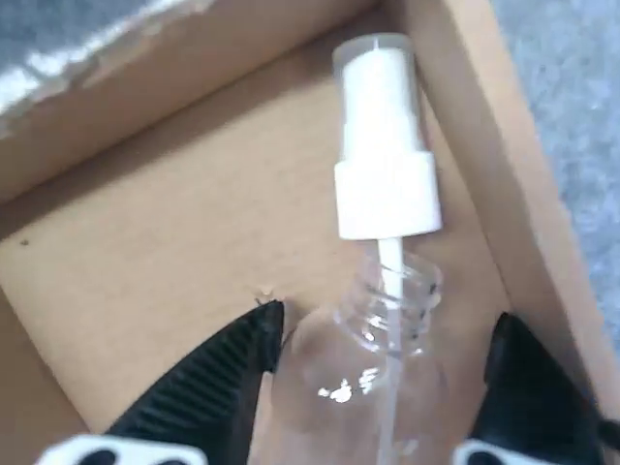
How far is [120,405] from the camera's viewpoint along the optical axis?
0.463 feet

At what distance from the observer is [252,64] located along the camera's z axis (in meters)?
0.102

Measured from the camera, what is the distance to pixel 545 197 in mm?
68

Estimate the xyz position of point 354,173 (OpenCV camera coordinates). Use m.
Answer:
(0.008, -0.014, 0.102)

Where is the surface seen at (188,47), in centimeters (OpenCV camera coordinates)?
(-2.4, -3.4, 8.1)

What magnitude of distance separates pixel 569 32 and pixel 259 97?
0.234ft

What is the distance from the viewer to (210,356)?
3.89 inches

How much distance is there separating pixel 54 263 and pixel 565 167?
14.0 cm

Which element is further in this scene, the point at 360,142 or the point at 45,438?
the point at 45,438

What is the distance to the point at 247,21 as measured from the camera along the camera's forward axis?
0.080 metres

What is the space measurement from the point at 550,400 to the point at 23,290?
144 millimetres

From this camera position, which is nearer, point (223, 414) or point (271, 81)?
point (223, 414)

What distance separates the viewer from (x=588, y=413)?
0.264 ft

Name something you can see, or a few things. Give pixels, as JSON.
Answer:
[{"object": "capped bottle", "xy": [358, 387]}]

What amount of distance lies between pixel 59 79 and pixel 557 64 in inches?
3.97

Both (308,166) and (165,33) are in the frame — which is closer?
(165,33)

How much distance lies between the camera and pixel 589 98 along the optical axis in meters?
0.099

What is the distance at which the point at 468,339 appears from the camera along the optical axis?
0.388ft
